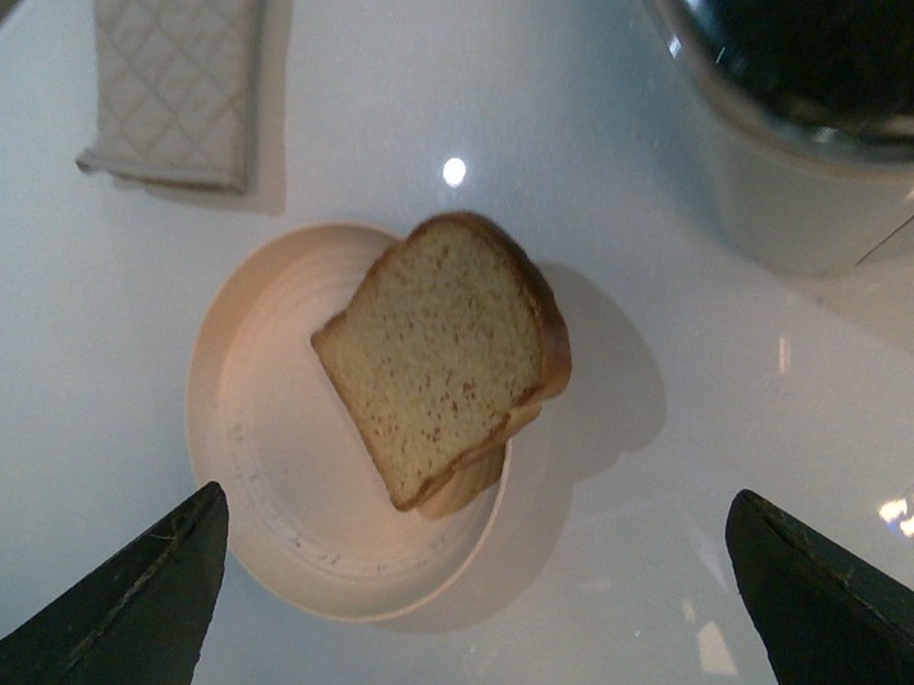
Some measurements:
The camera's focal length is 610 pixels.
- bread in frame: yes
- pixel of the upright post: no upright post in view
